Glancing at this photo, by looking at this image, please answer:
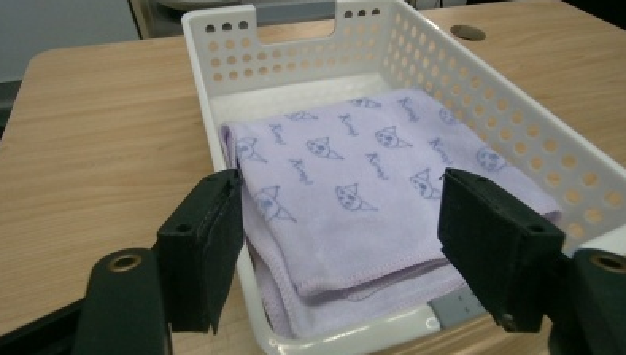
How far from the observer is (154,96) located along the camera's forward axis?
0.34 meters

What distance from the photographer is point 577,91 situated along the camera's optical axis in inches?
15.67

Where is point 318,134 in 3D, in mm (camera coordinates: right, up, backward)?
(4, 34, -274)

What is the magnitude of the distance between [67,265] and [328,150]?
0.19 metres

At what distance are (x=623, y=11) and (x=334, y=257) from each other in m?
1.08

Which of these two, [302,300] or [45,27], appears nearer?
[302,300]

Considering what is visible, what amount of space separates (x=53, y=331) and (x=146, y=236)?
0.624 ft

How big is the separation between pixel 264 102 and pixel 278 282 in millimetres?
210

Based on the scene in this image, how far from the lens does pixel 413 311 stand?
130mm

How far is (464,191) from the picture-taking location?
0.299 ft

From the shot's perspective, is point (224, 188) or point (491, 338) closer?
point (224, 188)

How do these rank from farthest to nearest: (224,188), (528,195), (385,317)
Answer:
(528,195) > (385,317) > (224,188)

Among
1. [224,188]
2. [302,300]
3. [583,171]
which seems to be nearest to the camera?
[224,188]

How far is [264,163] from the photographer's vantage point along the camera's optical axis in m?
0.23

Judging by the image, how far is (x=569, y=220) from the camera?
0.713 feet

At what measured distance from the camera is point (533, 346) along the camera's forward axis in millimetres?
205

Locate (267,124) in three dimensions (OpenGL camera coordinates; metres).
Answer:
(-0.036, 0.042, -0.273)

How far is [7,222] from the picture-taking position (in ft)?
0.77

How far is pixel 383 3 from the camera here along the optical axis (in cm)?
34.1

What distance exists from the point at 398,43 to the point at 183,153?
0.23 m

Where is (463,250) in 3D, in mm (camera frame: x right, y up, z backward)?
(40, -19, -92)

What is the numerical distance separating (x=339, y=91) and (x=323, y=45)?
1.93 inches

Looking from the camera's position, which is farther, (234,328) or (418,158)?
(418,158)
